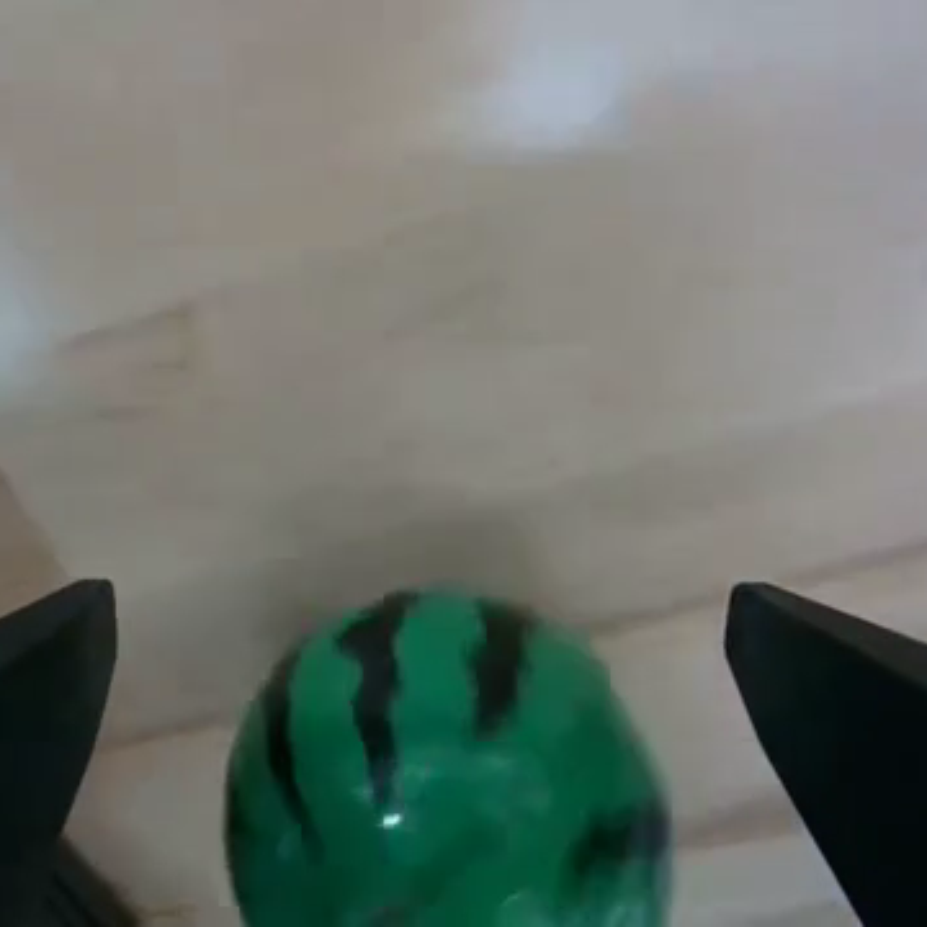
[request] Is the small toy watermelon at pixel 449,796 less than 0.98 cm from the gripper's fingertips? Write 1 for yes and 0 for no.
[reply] 0
